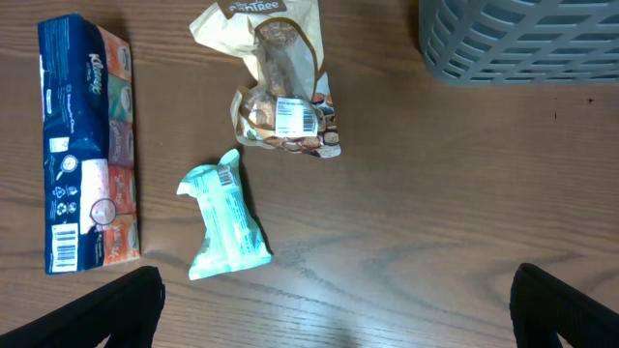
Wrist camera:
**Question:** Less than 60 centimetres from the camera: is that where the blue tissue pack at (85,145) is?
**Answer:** yes

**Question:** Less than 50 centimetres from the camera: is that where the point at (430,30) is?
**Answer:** yes

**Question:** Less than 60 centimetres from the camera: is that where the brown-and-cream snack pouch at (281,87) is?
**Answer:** yes

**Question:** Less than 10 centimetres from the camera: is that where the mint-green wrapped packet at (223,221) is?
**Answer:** no

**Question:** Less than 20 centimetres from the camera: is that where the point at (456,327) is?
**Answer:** no

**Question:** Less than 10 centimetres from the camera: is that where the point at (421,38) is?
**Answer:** no

